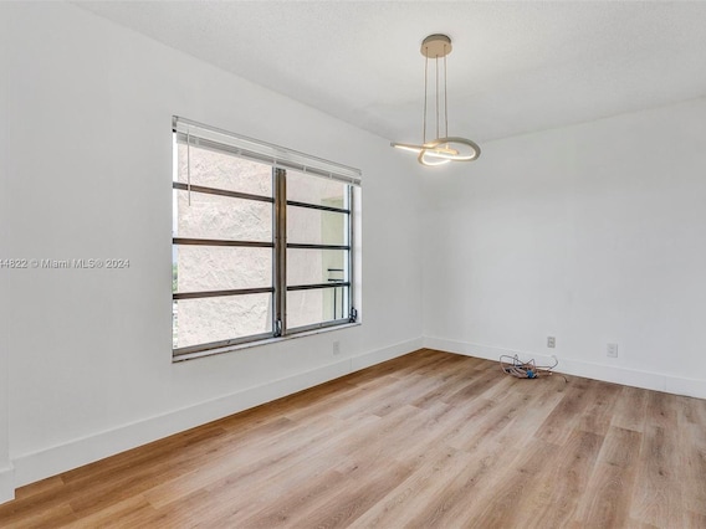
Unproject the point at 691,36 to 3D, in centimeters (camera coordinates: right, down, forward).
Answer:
(212, -142, 228)

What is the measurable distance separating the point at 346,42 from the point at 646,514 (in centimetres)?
309

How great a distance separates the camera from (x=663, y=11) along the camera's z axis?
2.06 m

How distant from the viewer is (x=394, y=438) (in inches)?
99.5

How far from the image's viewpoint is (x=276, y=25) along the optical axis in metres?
2.31

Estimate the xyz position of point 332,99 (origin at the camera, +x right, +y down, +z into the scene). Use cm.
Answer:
(-18, -147, 338)

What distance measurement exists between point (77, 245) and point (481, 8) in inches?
104

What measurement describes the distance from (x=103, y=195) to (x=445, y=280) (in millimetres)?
3675

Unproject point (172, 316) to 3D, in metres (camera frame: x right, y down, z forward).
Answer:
(-1.23, 0.35, 2.64)

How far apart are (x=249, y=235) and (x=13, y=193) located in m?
1.46

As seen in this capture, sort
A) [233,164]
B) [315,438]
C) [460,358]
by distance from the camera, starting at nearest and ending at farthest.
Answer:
[315,438] → [233,164] → [460,358]

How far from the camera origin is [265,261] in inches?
129

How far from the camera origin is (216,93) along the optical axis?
9.34ft

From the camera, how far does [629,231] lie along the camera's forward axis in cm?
348

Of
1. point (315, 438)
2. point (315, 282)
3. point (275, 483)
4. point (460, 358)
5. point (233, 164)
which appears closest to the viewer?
point (275, 483)

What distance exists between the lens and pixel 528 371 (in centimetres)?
380

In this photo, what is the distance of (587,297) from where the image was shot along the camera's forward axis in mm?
3717

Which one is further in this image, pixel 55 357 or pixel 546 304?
pixel 546 304

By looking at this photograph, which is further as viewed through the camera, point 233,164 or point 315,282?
point 315,282

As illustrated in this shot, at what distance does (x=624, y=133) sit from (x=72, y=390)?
15.7 feet

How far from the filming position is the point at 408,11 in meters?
2.13

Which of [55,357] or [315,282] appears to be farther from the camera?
[315,282]

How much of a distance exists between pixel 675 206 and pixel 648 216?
209mm
